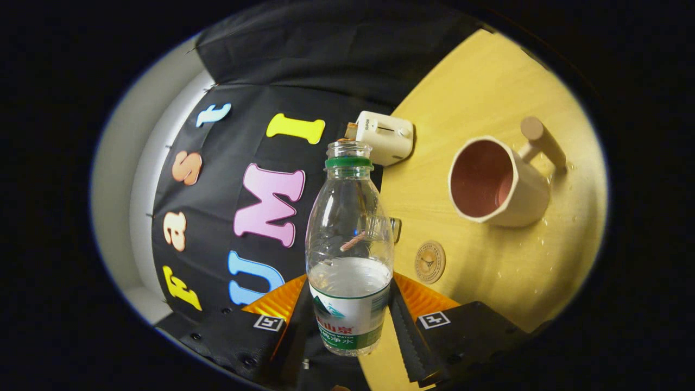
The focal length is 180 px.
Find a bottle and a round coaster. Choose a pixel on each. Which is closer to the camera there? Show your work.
Bottle: pixel (348, 243), depth ~ 10.0 cm
Round coaster: pixel (430, 258), depth ~ 29.0 cm
Comparison: 10.0 < 29.0
Closer: bottle
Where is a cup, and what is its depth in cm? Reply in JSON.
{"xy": [498, 186], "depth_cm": 15.7}
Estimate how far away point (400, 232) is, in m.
0.459
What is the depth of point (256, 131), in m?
0.758
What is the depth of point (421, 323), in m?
0.063
